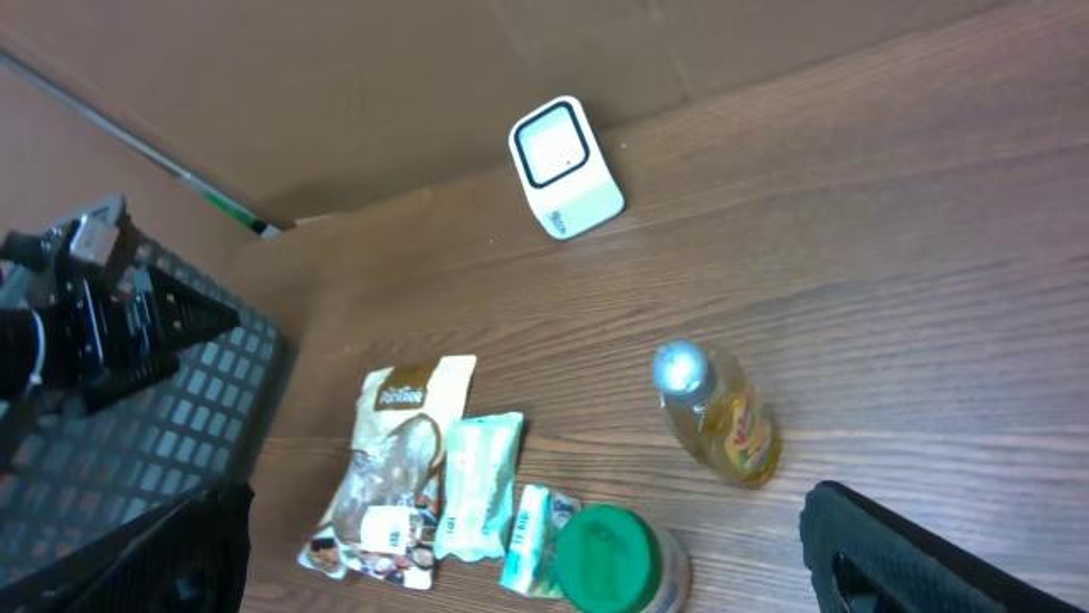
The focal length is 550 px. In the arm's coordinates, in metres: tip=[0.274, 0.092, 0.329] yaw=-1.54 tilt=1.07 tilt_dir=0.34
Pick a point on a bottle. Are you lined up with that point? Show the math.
Bottle: pixel (720, 416)
Going straight down, the gripper lands at: (803, 610)
Offset right in the image ≈ -0.007 m
Offset up in the image ≈ 0.089 m
Image right, in the arm's axes = (cos(yaw), sin(yaw)) = (cos(-1.54), sin(-1.54)) = (0.031, -1.000)
Image up, in the arm's axes = (-sin(yaw), cos(yaw)) = (1.000, 0.031)
Move = offset right · image right + offset up · image up = -0.007 · (0.031, -1.000) + 0.089 · (1.000, 0.031) = (0.089, 0.010) m
Goal = tip + move = (0.274, 0.092) + (0.089, 0.010) = (0.363, 0.102) m
Distance to move = √(0.089² + 0.010²) = 0.090 m
Lined up (within 0.02 m)? 0.090 ≥ 0.02, so no
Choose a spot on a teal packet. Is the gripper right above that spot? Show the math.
Teal packet: pixel (547, 509)
Going straight down, the gripper lands at: (803, 610)
Offset right in the image ≈ -0.159 m
Offset up in the image ≈ 0.069 m
Image right, in the arm's axes = (cos(yaw), sin(yaw)) = (cos(-1.54), sin(-1.54)) = (0.031, -1.000)
Image up, in the arm's axes = (-sin(yaw), cos(yaw)) = (1.000, 0.031)
Move = offset right · image right + offset up · image up = -0.159 · (0.031, -1.000) + 0.069 · (1.000, 0.031) = (0.064, 0.161) m
Goal = tip + move = (0.274, 0.092) + (0.064, 0.161) = (0.338, 0.253) m
Distance to move = √(0.064² + 0.161²) = 0.173 m
Lined up (within 0.02 m)? 0.173 ≥ 0.02, so no
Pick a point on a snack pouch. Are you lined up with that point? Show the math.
Snack pouch: pixel (482, 453)
Going straight down, the gripper lands at: (803, 610)
Offset right in the image ≈ -0.236 m
Offset up in the image ≈ 0.128 m
Image right, in the arm's axes = (cos(yaw), sin(yaw)) = (cos(-1.54), sin(-1.54)) = (0.031, -1.000)
Image up, in the arm's axes = (-sin(yaw), cos(yaw)) = (1.000, 0.031)
Move = offset right · image right + offset up · image up = -0.236 · (0.031, -1.000) + 0.128 · (1.000, 0.031) = (0.121, 0.240) m
Goal = tip + move = (0.274, 0.092) + (0.121, 0.240) = (0.395, 0.332) m
Distance to move = √(0.121² + 0.240²) = 0.269 m
Lined up (within 0.02 m)? 0.269 ≥ 0.02, so no
